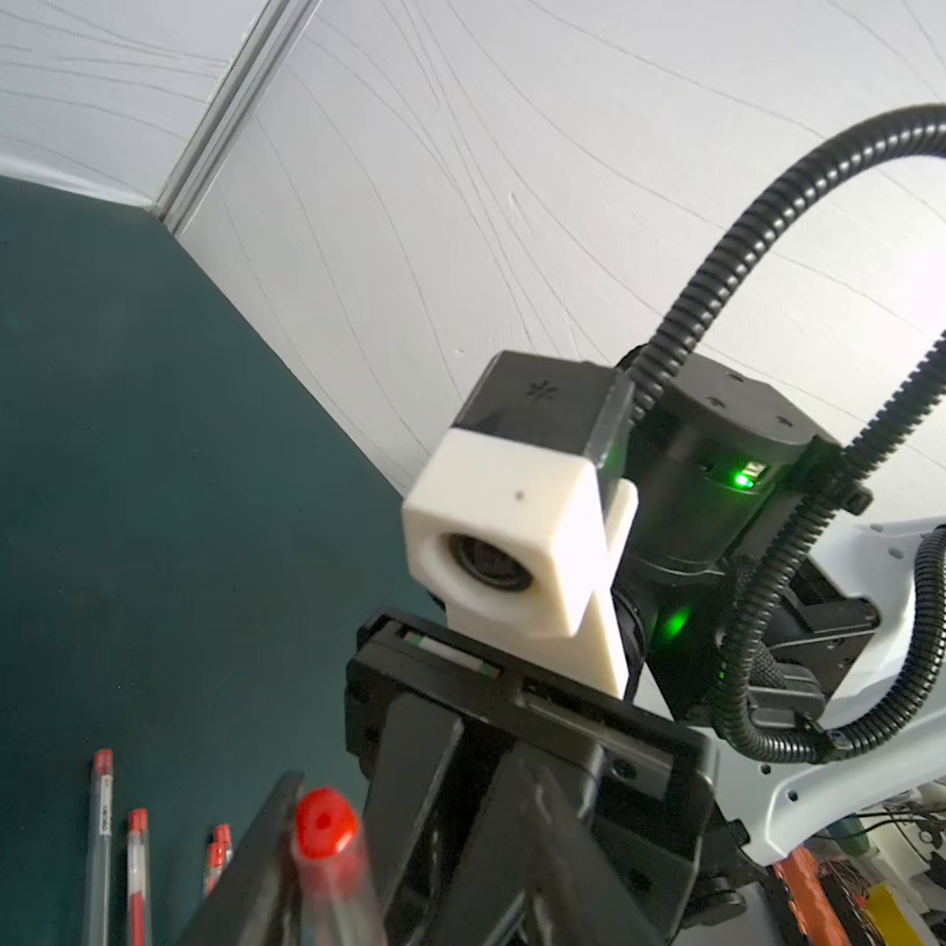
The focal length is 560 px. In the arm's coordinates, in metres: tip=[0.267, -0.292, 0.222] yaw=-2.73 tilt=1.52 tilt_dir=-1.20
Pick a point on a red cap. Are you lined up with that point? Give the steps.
Red cap: pixel (328, 822)
Spot straight below the gripper: below the picture
Offset right in the picture ~ -0.022 m
Offset up in the picture ~ -0.015 m (measured parallel to the ground, though from here the point appears above the landing spot)
Picture right, in the arm's axes = (cos(yaw), sin(yaw)) = (cos(-2.73), sin(-2.73)) = (-0.916, -0.400)
Picture up, in the arm's axes = (-sin(yaw), cos(yaw)) = (0.400, -0.916)
Move = offset right * picture right + offset up * picture up = -0.022 * (-0.916, -0.400) + (-0.015) * (0.400, -0.916) = (0.014, 0.023) m
Goal = tip + move = (0.267, -0.292) + (0.014, 0.023) = (0.281, -0.269) m
Distance to move = sqrt(0.014**2 + 0.023**2) = 0.027 m
Lined up (within 0.02 m)? 0.027 >= 0.02, so no
